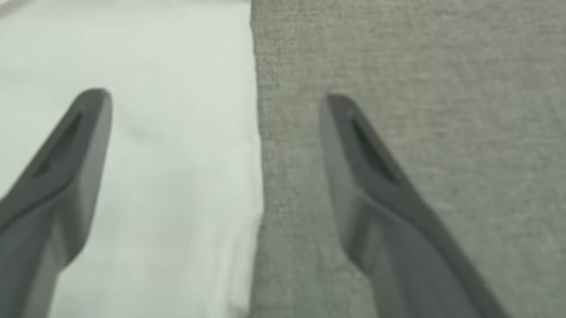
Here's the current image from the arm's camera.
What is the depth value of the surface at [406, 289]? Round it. About 7 cm
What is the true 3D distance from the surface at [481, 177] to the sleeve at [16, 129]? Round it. About 12 cm
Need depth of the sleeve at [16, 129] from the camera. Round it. About 12 cm
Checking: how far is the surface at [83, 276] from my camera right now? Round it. About 11 cm
